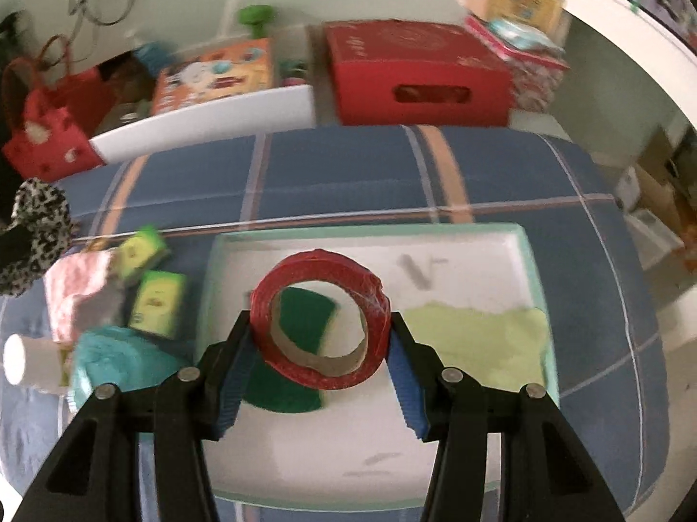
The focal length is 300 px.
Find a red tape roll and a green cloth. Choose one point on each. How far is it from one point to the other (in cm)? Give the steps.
Red tape roll: pixel (307, 369), depth: about 10.9 cm
Green cloth: pixel (500, 349), depth: about 20.7 cm
Difference in the image plane: about 16.7 cm
Depth difference = 20.7 - 10.9 = 9.8 cm
Straight-line distance = sqrt(difference in the image plane^2 + depth difference^2) = sqrt(16.7^2 + 9.8^2) = 19.4 cm
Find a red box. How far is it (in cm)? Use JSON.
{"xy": [395, 71], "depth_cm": 41.3}
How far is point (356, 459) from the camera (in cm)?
18.7
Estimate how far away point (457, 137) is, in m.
0.362
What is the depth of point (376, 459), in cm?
18.5
